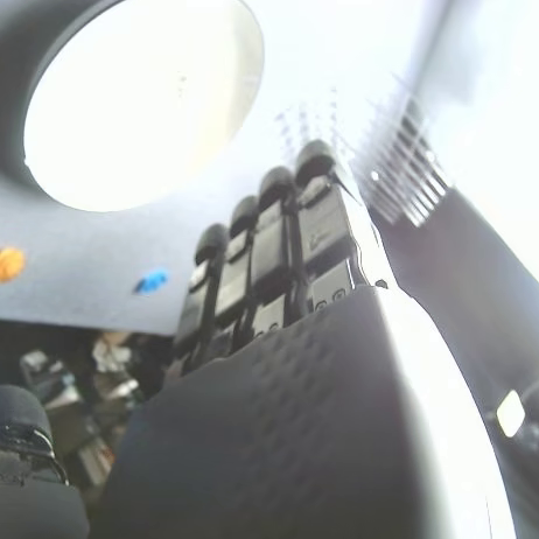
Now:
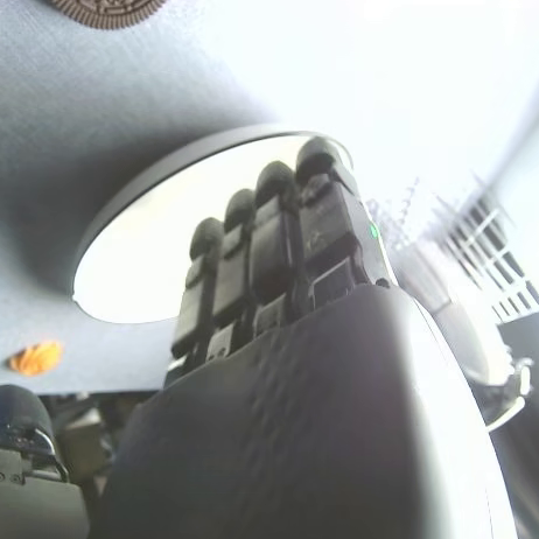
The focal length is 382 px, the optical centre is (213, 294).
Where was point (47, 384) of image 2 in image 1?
[15, 305]
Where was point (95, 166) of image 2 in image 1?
[32, 26]
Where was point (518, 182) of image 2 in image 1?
[434, 85]
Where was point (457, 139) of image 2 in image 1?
[369, 34]
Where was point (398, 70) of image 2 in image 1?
out of view
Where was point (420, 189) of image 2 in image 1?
[344, 91]
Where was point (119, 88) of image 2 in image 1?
out of view
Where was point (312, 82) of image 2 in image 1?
out of view
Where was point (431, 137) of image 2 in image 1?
[343, 29]
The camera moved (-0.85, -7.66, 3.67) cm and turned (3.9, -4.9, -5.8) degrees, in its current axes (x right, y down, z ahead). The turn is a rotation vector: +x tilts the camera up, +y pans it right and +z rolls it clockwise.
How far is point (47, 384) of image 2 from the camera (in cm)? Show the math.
Match in image 1: (15, 305)
Lens distortion: small
With the camera's turn undone = (15, 305) rotated by (-3.9, 4.9, 5.8) degrees = (53, 312)
Shift in y = 312 - 384 = -72 px
Pixels from centre = 312 - 294 = 18 px
Depth = (focal length · move down - pixels from centre · move ahead) / shift = (382 · (-7.66) - 18 · 3.67) / (-72) = (-2926.12 - 66.06) / (-72) = -2992.18 / (-72) = 41.6 cm
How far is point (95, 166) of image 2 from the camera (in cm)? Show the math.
Match in image 1: (32, 26)
Lens distortion: small
With the camera's turn undone = (32, 26) rotated by (-3.9, 4.9, 5.8) degrees = (102, 57)
Shift in y = 57 - 166 = -109 px
Pixels from centre = 57 - 294 = -237 px
Depth = (focal length · move down - pixels from centre · move ahead) / shift = (382 · (-7.66) - (-237) · 3.67) / (-109) = (-2926.12 - (-869.79)) / (-109) = -2056.33 / (-109) = 18.9 cm
